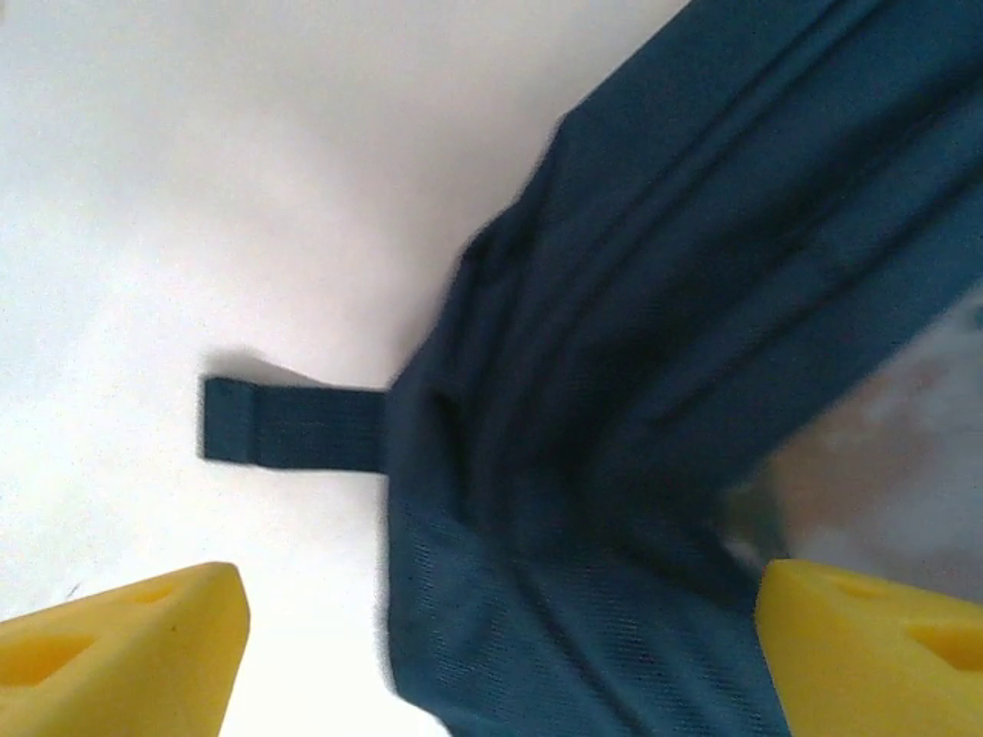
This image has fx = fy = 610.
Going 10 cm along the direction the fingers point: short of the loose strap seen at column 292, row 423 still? no
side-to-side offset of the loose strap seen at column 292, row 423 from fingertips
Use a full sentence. Centering the tool tip on the loose strap seen at column 292, row 423 calls for a sideways translation of 6.0 cm left.
